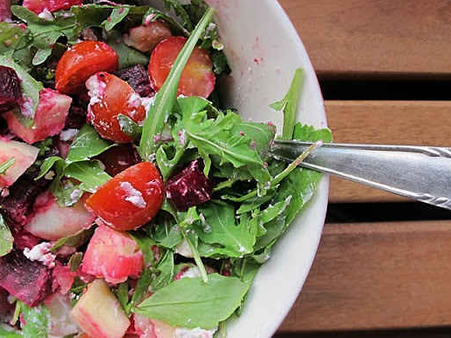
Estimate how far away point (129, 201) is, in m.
0.357
